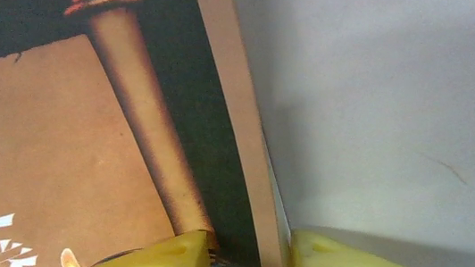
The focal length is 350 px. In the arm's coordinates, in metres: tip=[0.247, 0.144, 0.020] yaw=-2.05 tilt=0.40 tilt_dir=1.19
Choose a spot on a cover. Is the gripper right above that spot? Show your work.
Cover: pixel (95, 158)
Going straight down, the gripper lands at: (250, 248)
Gap right in the picture ≈ -0.034 m
Gap up in the picture ≈ 0.027 m
Picture right, in the arm's axes = (cos(yaw), sin(yaw)) = (cos(-2.05), sin(-2.05)) = (-0.461, -0.887)
Picture up, in the arm's axes = (-sin(yaw), cos(yaw)) = (0.887, -0.461)
Move = gap right * picture right + gap up * picture up = -0.034 * (-0.461, -0.887) + 0.027 * (0.887, -0.461) = (0.040, 0.018) m
New position = tip + move = (0.247, 0.144) + (0.040, 0.018) = (0.287, 0.162) m
Distance to move = sqrt(0.040^2 + 0.018^2) = 0.044 m
Lined up (within 0.02 m)? 0.044 >= 0.02, so no
